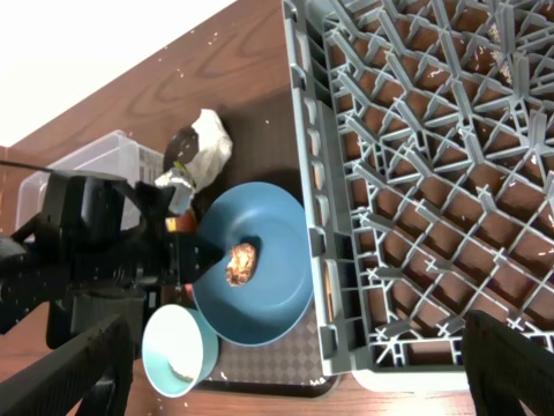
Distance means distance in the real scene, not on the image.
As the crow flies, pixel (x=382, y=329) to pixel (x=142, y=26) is 66.3 centimeters.
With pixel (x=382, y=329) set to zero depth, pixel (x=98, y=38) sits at 38.3 centimeters.
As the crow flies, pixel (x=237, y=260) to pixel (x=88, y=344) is 43.6 centimeters.
